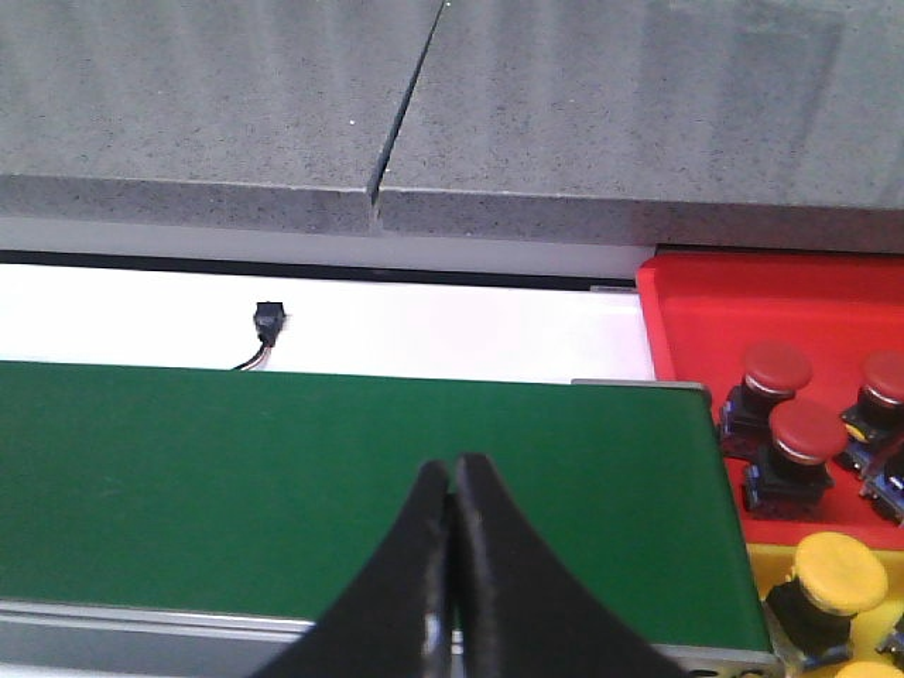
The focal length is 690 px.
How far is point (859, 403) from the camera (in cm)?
39.9
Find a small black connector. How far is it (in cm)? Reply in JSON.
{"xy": [269, 317], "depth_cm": 52.5}
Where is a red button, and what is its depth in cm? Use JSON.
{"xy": [811, 434], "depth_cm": 35.0}
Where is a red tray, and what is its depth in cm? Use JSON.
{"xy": [711, 304], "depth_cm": 53.4}
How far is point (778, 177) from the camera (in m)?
0.50
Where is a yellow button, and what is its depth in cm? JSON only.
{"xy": [842, 578], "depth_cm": 29.5}
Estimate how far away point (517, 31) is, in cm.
72.7
